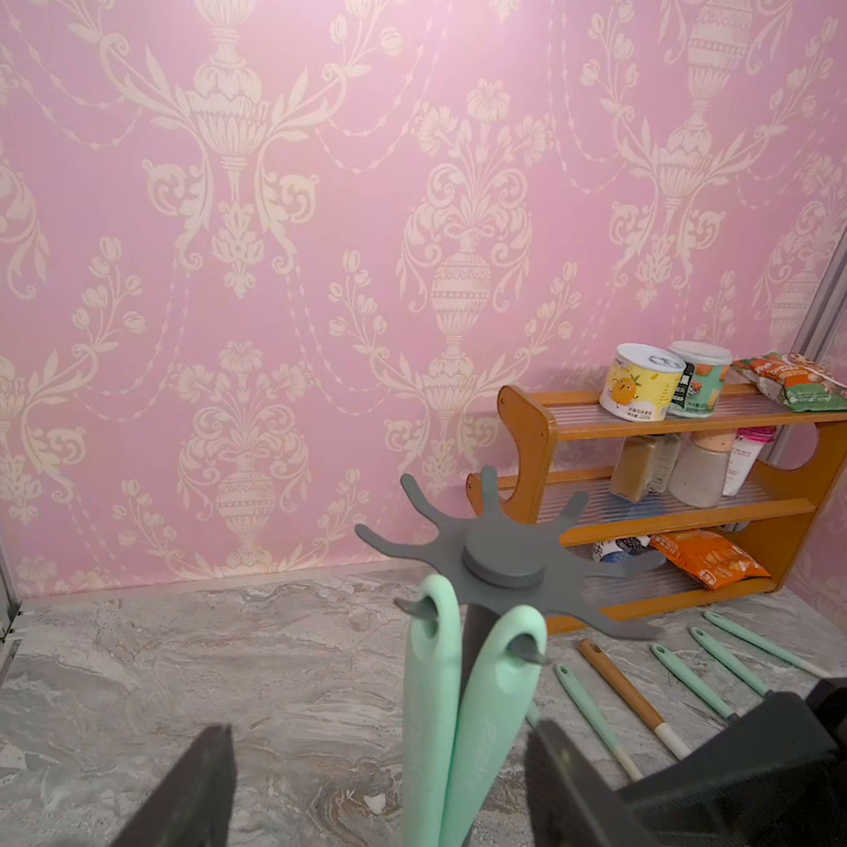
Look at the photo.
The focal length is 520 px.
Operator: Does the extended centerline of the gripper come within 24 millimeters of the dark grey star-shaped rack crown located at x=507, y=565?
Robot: No.
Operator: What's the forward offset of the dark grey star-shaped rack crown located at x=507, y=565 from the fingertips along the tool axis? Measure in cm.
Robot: 7.2
